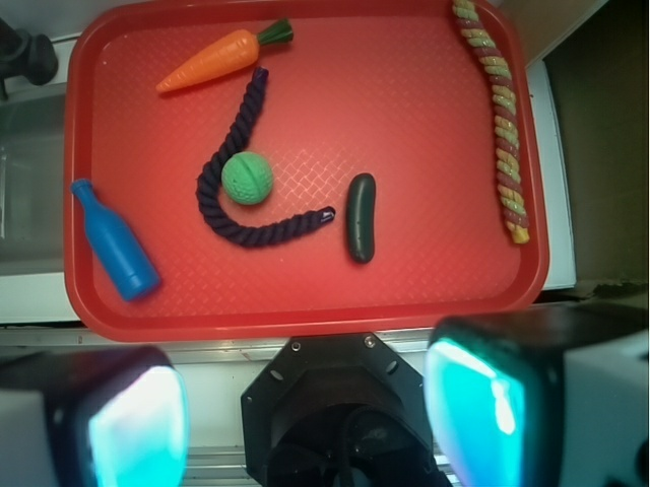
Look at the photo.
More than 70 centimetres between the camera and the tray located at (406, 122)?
no
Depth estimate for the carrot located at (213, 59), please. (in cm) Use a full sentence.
The carrot located at (213, 59) is at a depth of 27.6 centimetres.
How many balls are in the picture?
One ball
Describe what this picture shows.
Seen from above, a red tray holds a toy carrot, a blue bottle, a dark twisted rope, a green ball, a dark green cucumber-like object and a multicoloured twisted stick, with parts of a gripper at the bottom of the view.
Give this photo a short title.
Assorted objects on a red tray
